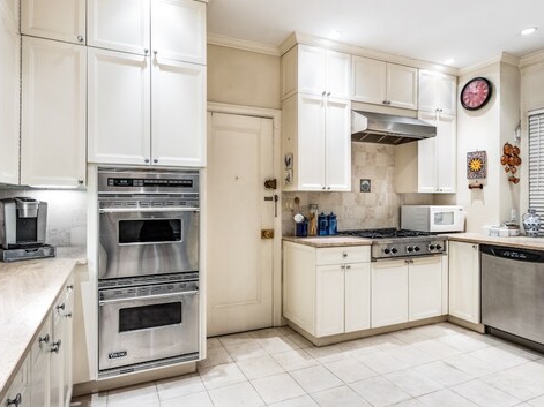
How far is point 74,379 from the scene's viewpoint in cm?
228

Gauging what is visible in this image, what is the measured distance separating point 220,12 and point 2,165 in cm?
201

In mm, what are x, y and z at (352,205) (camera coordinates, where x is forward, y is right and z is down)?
(3949, 909, 25)

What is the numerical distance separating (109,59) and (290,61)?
172 cm

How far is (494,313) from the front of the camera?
130 inches

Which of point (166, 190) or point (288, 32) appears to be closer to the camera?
point (166, 190)

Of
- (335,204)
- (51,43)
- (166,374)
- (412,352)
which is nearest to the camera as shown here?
(51,43)

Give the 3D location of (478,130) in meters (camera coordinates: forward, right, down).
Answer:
(3.89, 2.28, -0.80)

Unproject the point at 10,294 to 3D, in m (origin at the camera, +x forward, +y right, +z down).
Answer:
(1.42, -1.08, 0.38)

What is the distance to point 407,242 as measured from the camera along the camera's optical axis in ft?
11.2

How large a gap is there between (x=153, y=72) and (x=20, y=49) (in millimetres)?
782

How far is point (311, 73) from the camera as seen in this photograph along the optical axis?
3.31 meters

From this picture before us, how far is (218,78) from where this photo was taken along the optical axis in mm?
3309

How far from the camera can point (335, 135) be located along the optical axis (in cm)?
343

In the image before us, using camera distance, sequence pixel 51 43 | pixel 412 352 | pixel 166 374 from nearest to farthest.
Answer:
pixel 51 43
pixel 166 374
pixel 412 352

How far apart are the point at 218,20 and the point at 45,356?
2783mm

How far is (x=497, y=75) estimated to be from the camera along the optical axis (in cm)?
370

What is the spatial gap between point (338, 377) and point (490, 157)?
2.81 metres

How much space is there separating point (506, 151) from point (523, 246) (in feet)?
3.73

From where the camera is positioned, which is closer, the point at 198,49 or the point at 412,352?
the point at 198,49

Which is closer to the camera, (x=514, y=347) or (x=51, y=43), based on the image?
(x=51, y=43)

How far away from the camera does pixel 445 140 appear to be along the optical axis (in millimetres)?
4042

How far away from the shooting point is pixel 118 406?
2215 millimetres
